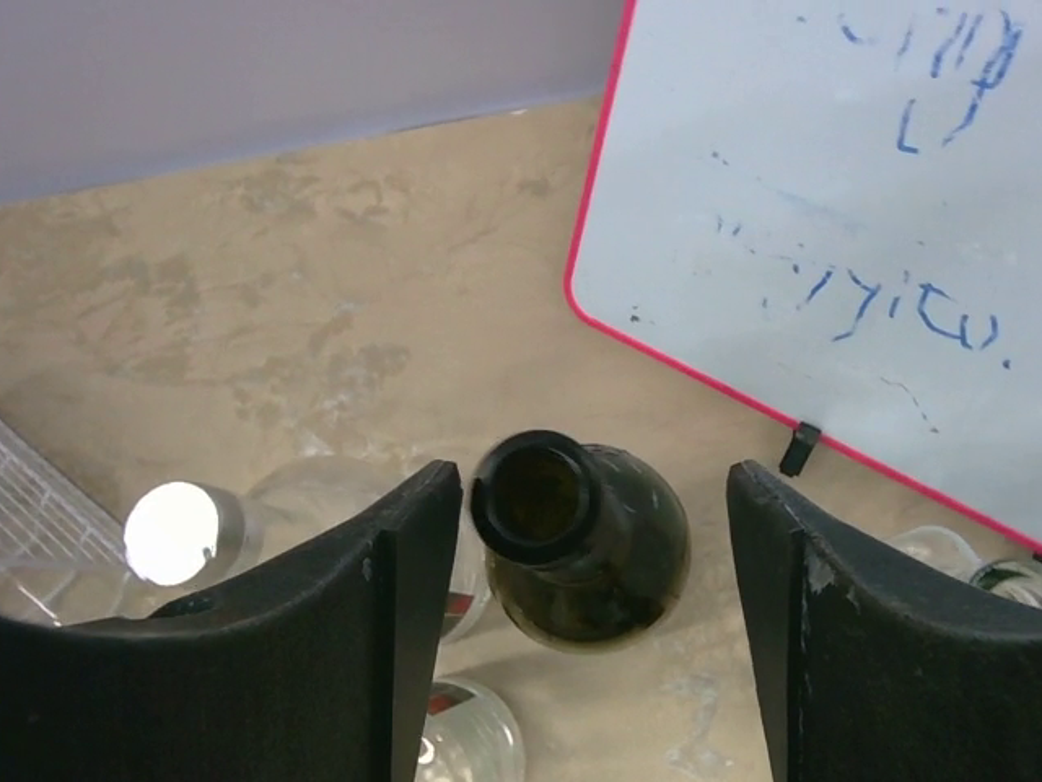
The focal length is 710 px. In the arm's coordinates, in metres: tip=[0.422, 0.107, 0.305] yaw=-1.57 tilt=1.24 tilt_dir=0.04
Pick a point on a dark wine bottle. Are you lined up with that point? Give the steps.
Dark wine bottle: pixel (580, 522)
Spot straight below the gripper: (594, 477)
Error right in the picture ≈ -0.003 m
Error up in the picture ≈ -0.009 m
Picture right, in the arm's axes = (cos(yaw), sin(yaw)) = (cos(-1.57), sin(-1.57)) = (0.001, -1.000)
Picture up, in the arm's axes = (-sin(yaw), cos(yaw)) = (1.000, 0.001)
Move = error right × picture right + error up × picture up = -0.003 × (0.001, -1.000) + (-0.009) × (1.000, 0.001) = (-0.009, 0.003) m
Target = tip + move = (0.422, 0.107) + (-0.009, 0.003) = (0.413, 0.110) m
Length of the move = √((-0.009)² + 0.003²) = 0.009 m
Lined up (within 0.02 m)? 0.009 < 0.02, so yes
